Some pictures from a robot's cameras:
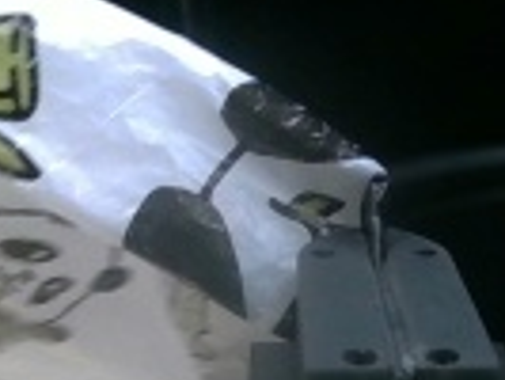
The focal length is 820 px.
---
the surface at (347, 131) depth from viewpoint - 1.6 m
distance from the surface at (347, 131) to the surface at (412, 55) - 0.2 m
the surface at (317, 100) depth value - 1.6 m
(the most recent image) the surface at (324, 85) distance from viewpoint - 1.6 m
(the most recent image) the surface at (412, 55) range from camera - 1.5 m
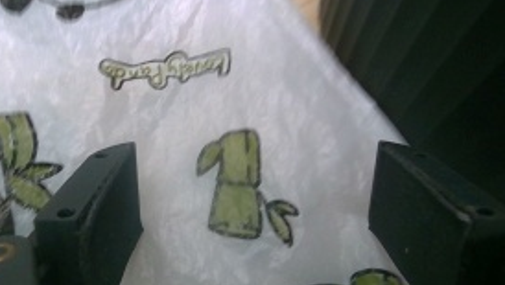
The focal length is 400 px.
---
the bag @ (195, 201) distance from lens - 0.1 m
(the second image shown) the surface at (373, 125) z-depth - 0.1 m
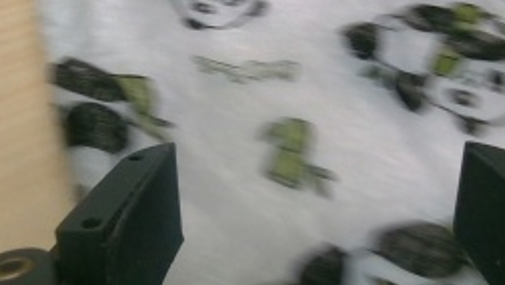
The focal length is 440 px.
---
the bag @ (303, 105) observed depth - 0.2 m
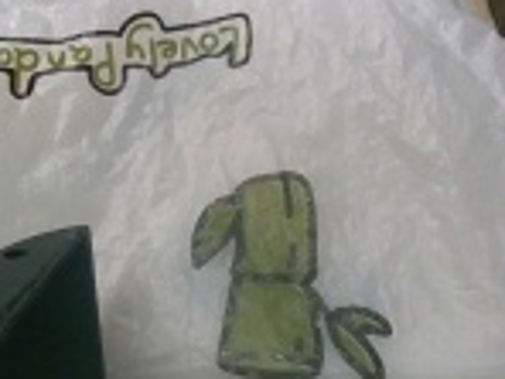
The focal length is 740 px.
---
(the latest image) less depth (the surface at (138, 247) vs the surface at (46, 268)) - the surface at (46, 268)
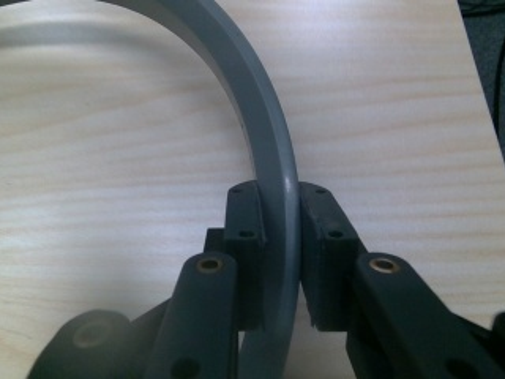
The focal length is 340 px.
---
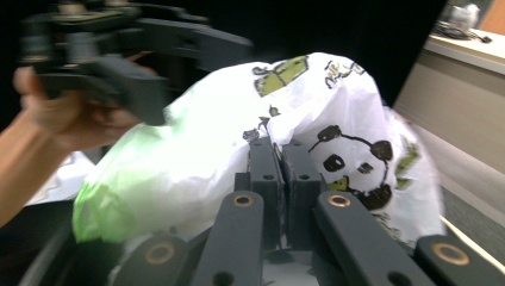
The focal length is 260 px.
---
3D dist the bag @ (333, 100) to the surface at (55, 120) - 0.2 m
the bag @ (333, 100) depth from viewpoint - 0.1 m
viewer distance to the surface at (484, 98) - 1.3 m
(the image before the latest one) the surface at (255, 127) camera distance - 0.1 m
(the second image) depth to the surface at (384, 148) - 0.1 m
